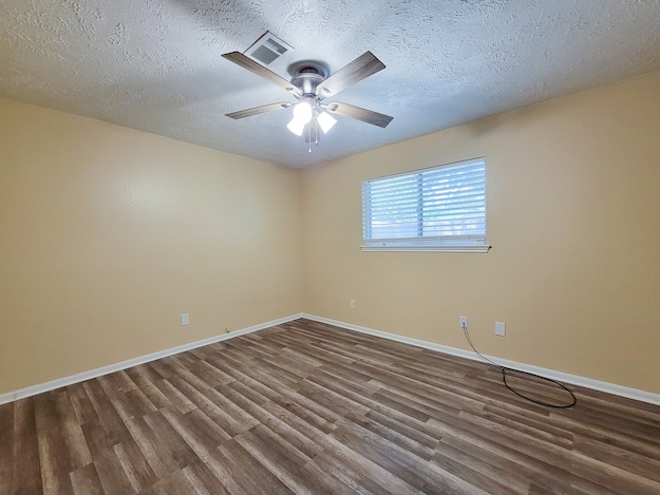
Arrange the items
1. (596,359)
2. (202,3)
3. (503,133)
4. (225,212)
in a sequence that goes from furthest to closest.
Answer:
(225,212)
(503,133)
(596,359)
(202,3)

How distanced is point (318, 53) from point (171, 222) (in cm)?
240

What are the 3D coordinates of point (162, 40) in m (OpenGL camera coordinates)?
(-0.97, 1.20, -1.59)

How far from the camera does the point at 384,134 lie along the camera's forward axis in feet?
9.93

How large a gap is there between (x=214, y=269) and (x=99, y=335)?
126 cm

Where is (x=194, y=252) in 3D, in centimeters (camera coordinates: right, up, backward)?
(-162, -6, -329)

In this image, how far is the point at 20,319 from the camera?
2.24 m

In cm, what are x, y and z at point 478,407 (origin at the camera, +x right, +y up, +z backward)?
(108, -117, -197)

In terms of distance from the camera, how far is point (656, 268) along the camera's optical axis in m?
1.96

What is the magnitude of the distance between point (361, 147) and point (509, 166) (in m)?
1.64

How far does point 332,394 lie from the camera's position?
2.20 metres

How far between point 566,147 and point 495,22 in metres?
1.40

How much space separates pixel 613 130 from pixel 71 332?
15.9ft

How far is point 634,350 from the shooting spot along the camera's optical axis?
6.72 ft

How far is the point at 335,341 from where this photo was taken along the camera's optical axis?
3.36 m

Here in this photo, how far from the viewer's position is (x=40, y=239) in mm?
2339

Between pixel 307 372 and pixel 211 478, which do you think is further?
pixel 307 372

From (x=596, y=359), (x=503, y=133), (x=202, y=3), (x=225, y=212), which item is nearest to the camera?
(x=202, y=3)

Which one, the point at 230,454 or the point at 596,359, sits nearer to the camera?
the point at 230,454

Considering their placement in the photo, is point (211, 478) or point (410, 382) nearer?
point (211, 478)

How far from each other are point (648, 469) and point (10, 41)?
4.21m

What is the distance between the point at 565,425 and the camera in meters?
1.76

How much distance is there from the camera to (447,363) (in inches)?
106
